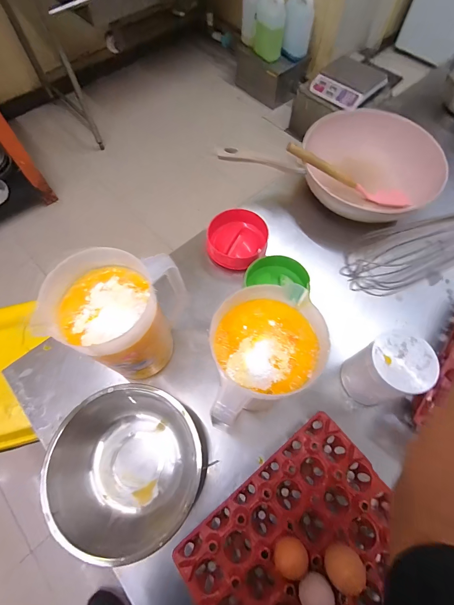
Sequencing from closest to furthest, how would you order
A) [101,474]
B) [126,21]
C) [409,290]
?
[101,474] → [409,290] → [126,21]

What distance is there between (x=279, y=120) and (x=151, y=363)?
2.383 meters

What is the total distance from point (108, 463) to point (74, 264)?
0.320 meters

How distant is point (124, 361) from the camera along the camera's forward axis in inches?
16.17

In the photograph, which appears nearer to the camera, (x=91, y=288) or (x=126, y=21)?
(x=91, y=288)

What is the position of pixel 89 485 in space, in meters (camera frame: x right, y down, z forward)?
(-0.203, 0.272, 0.444)

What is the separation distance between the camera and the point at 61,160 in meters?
1.961

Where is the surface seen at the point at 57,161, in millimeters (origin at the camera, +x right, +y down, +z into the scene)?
(-1102, -920, 1949)

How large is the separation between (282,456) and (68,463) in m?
0.314

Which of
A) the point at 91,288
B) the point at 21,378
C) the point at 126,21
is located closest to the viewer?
the point at 91,288

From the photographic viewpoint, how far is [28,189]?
1.633 meters

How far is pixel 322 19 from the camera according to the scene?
1891mm

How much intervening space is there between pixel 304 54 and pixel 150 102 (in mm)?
1089

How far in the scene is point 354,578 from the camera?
35.7 cm

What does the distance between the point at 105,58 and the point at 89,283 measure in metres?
2.310

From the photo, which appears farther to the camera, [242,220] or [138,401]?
[242,220]

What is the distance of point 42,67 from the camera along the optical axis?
1988 millimetres

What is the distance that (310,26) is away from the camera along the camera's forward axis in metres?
1.848

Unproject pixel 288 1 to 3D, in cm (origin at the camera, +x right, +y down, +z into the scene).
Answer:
(37.7, -184.0, 182.7)

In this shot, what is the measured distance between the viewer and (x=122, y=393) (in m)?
0.467

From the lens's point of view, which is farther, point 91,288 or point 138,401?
point 138,401

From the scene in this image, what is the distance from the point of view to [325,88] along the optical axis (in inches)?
70.93

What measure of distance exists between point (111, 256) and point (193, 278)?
0.881ft
